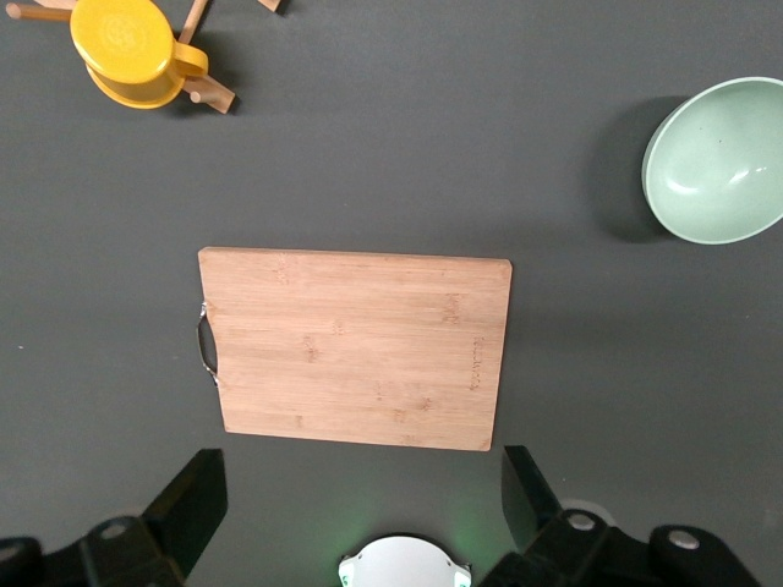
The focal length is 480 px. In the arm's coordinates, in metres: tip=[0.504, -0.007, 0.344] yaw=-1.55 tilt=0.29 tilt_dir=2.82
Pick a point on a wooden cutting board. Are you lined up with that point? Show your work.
Wooden cutting board: at (349, 347)
Spot straight below the gripper: (417, 238)
Offset right in the image ≈ -0.077 m
Offset up in the image ≈ -0.121 m
Image right, in the arm's axes = (cos(yaw), sin(yaw)) = (cos(-1.55), sin(-1.55)) = (0.021, -1.000)
Image up, in the arm's axes = (-sin(yaw), cos(yaw)) = (1.000, 0.021)
Move = offset right · image right + offset up · image up = -0.077 · (0.021, -1.000) + (-0.121) · (1.000, 0.021) = (-0.123, 0.074) m
New position = tip + move = (0.504, -0.007) + (-0.123, 0.074) = (0.381, 0.067) m
Distance to move = √((-0.123)² + 0.074²) = 0.144 m
Lined up (within 0.02 m)? 0.144 ≥ 0.02, so no
